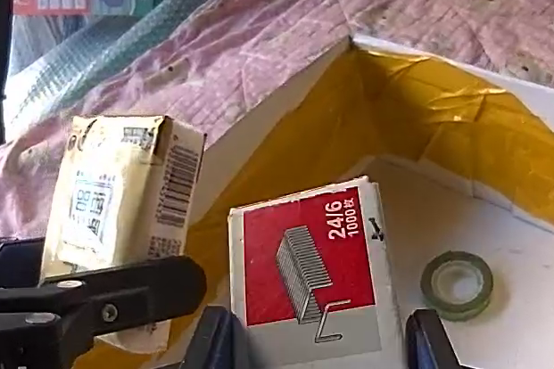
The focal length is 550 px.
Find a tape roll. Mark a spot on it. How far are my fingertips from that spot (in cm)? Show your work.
Where the fingertips would meet: pixel (318, 333), depth ≈ 12.9 cm
Tape roll: pixel (458, 288), depth ≈ 34.6 cm
Forward = object depth - fingertip depth = 34.6 - 12.9 = 21.7 cm
Right of the fingertips ≈ 9.3 cm
Down from the fingertips ≈ 3.3 cm
Distance = sqrt(forward^2 + right^2 + down^2) = sqrt(21.7^2 + 9.3^2 + 3.3^2) = 23.8 cm
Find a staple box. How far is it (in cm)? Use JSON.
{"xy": [323, 348], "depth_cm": 11.1}
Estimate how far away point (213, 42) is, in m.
0.664
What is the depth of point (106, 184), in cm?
17.1
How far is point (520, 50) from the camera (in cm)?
50.3
